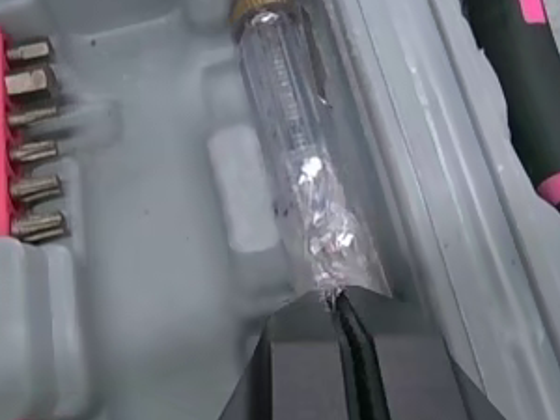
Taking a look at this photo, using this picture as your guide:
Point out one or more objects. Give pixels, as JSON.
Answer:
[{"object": "clear-handled driver", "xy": [297, 180]}]

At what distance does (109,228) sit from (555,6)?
9.5 cm

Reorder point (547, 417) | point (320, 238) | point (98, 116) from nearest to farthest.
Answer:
point (547, 417)
point (320, 238)
point (98, 116)

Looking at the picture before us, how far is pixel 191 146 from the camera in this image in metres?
0.138

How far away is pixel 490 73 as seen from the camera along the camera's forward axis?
0.128 meters

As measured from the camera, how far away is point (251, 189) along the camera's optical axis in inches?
5.02

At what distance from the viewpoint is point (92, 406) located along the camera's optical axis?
0.362 ft

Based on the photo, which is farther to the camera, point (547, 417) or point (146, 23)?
point (146, 23)

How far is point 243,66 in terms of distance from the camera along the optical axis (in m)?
0.140

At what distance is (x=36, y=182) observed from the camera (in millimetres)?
128

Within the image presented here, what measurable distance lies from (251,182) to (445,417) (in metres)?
0.068

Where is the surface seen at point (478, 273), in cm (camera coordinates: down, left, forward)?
(1.0, -3.0, 11.0)

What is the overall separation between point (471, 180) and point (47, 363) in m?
0.072

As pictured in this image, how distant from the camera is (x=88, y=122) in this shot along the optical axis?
142 millimetres

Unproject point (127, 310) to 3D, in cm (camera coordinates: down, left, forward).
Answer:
(1.7, 2.6, 12.2)

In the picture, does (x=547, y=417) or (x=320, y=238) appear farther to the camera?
(x=320, y=238)

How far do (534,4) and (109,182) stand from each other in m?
0.082

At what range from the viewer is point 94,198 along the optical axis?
0.439 feet
